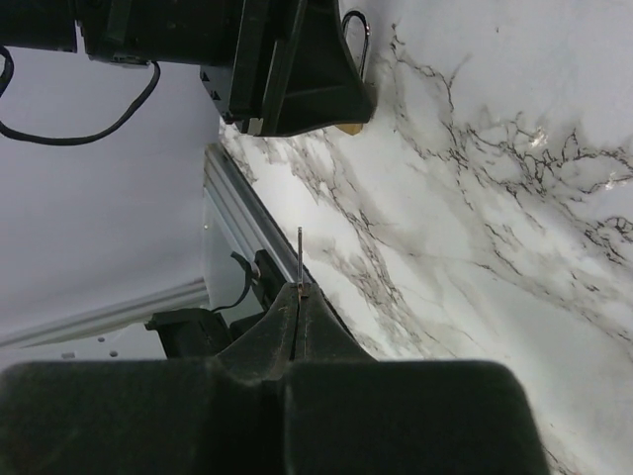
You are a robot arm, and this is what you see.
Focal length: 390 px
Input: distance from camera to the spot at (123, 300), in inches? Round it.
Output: The depth is 26in.
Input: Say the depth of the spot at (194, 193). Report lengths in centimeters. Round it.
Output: Around 59cm.
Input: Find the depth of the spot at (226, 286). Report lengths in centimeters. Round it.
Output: I'd estimate 60cm.
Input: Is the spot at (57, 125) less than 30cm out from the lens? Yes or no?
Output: no
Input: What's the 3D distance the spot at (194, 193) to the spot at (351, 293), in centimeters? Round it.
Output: approx 37cm
